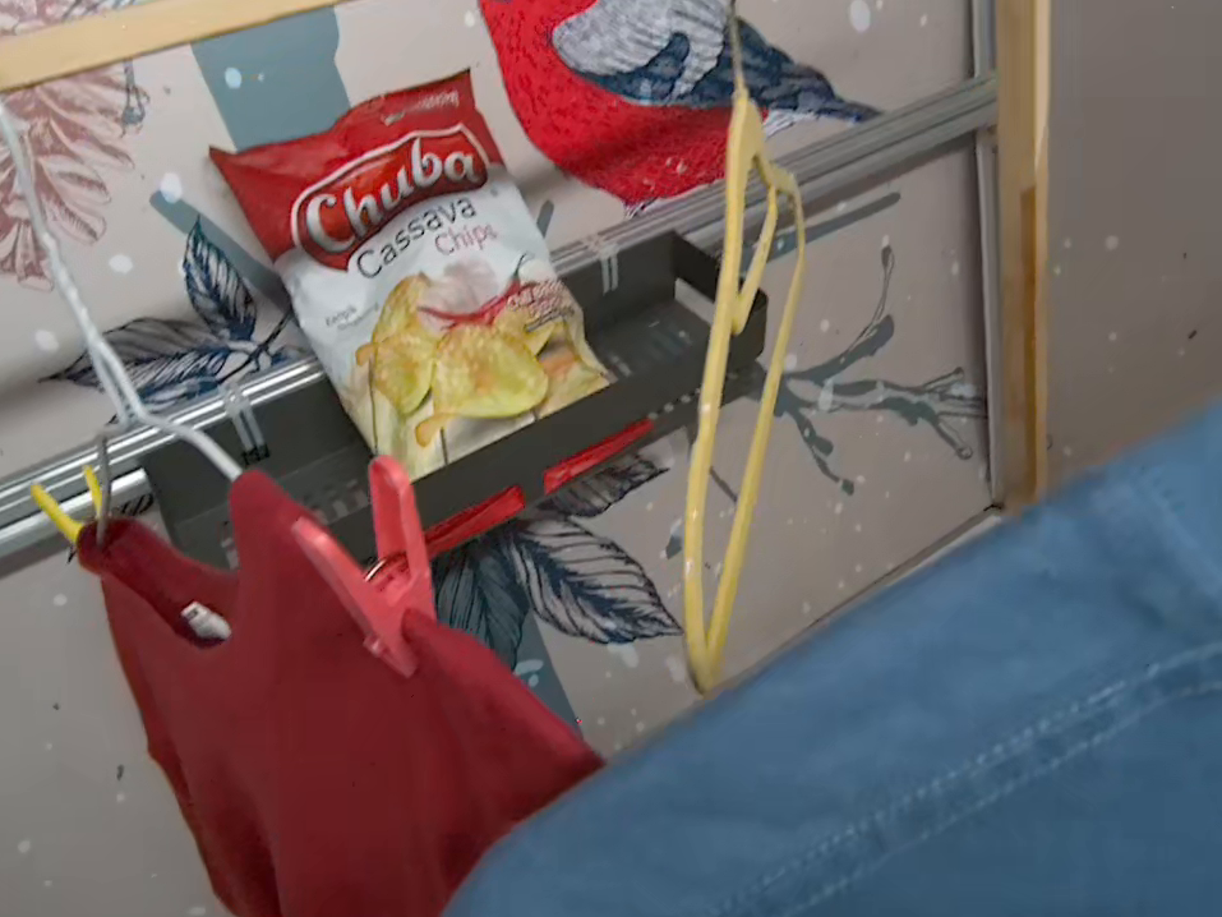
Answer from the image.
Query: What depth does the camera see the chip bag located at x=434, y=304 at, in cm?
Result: About 52 cm
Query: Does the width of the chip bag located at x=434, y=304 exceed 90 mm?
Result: Yes
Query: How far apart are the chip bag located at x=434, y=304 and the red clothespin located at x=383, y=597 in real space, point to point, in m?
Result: About 0.35 m
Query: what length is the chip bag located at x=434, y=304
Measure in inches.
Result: About 9 in
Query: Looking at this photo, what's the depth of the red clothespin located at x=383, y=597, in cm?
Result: About 20 cm
